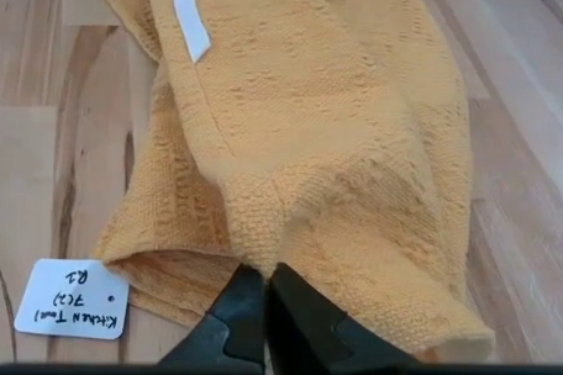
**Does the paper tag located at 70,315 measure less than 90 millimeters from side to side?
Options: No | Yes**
Yes

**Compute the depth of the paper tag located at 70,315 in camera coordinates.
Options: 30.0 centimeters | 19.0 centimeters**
19.0 centimeters

